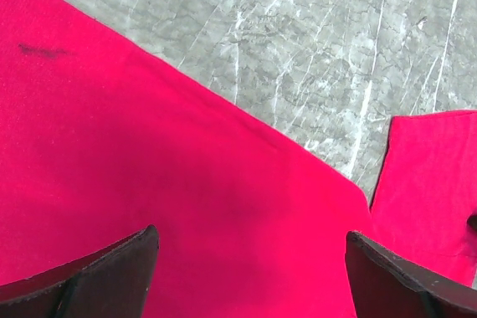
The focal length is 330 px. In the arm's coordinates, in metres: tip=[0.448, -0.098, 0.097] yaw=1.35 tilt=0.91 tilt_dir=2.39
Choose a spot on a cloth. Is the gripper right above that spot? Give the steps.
Cloth: at (115, 145)
Where the gripper would land: (190, 211)
Error right in the image ≈ -0.044 m
Error up in the image ≈ 0.042 m
Image right, in the arm's axes = (cos(yaw), sin(yaw)) = (cos(1.35), sin(1.35)) = (0.219, 0.976)
Image up, in the arm's axes = (-sin(yaw), cos(yaw)) = (-0.976, 0.219)
Move = error right * image right + error up * image up = -0.044 * (0.219, 0.976) + 0.042 * (-0.976, 0.219) = (-0.051, -0.034) m
Target = tip + move = (0.448, -0.098) + (-0.051, -0.034) = (0.397, -0.132) m
Length of the move = sqrt((-0.051)^2 + (-0.034)^2) = 0.061 m
Lined up (within 0.02 m)? 0.061 >= 0.02, so no
